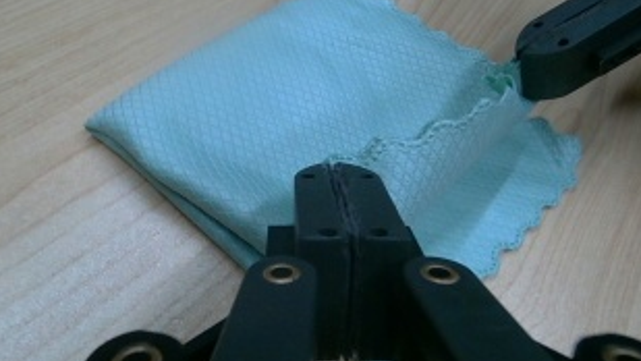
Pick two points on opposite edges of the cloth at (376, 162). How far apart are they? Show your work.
Real size ≈ 12.1 cm
Opposite edges: (229, 33), (497, 269)
Apparent size = √((497 − 229)² + (269 − 33)²) = 357 px
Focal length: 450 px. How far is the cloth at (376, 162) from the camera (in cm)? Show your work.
Distance from the camera = focal length × real size ÷ apparent size = 450 × 12.1 ÷ 357 = 15.3 cm
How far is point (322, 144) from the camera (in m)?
0.141
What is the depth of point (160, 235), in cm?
12.6
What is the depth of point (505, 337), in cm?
5.6
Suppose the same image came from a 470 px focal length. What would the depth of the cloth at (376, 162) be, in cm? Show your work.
Distance from the camera = focal length × real size ÷ apparent size = 470 × 12.1 ÷ 357 = 15.9 cm
